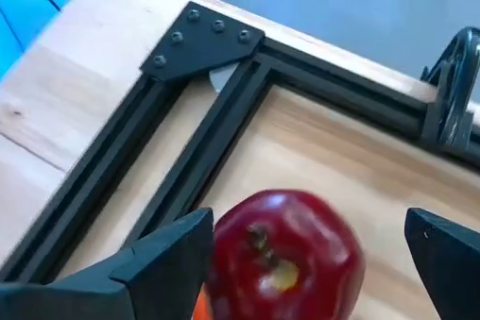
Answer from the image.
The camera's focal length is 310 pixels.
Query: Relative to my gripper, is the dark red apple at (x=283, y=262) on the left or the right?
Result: left
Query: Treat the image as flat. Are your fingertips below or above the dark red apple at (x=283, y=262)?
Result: above
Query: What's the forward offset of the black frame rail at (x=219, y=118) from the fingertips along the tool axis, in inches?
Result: 3.6 inches
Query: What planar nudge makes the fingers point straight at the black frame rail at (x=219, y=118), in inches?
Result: left 2.0 inches, up 0.8 inches
